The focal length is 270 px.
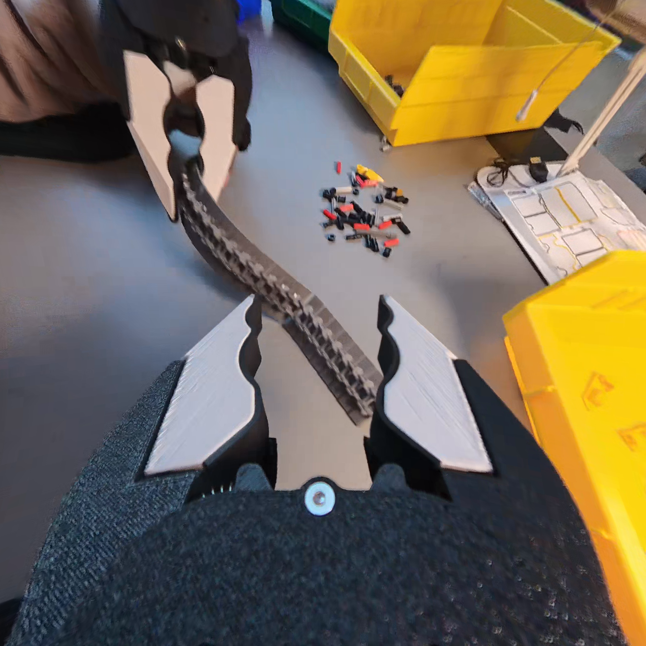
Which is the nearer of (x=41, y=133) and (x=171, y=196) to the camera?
(x=171, y=196)

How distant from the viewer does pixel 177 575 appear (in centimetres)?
4.2

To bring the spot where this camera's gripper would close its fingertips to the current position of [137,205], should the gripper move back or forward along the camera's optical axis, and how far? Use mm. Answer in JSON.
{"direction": "forward", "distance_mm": 109}

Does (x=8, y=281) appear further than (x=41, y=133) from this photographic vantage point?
No

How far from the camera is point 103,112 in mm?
282

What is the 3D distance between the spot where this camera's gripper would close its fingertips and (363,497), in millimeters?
112

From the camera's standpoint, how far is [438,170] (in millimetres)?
344

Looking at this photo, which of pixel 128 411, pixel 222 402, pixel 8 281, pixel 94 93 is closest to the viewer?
pixel 222 402

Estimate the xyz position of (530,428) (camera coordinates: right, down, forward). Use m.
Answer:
(0.159, 0.081, 0.209)

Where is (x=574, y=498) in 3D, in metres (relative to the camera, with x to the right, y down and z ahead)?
(0.144, 0.101, 0.155)

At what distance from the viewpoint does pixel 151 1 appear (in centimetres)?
17.1

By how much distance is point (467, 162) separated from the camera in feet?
1.177

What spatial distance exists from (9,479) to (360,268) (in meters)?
0.281

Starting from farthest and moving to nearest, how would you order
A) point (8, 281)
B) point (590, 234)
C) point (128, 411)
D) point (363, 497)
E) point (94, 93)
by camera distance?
point (590, 234) > point (94, 93) > point (8, 281) > point (128, 411) > point (363, 497)

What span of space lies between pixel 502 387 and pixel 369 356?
112 millimetres

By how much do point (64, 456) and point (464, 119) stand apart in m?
0.521

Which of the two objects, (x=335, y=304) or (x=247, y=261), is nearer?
(x=247, y=261)

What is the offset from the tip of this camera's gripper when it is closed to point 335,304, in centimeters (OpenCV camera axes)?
(1.1, -0.2, 8.6)

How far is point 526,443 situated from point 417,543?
39 millimetres

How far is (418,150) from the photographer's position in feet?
1.176

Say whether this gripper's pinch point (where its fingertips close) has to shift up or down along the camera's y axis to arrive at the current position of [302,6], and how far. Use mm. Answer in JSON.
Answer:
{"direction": "up", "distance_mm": 463}

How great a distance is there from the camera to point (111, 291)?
0.219 metres

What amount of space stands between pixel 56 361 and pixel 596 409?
1.341 feet

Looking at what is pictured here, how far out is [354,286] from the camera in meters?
0.249

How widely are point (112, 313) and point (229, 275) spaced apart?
9.4cm

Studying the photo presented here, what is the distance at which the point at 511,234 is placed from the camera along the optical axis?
1.004ft

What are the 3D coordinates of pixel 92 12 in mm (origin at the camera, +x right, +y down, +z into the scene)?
(-171, -229, 201)
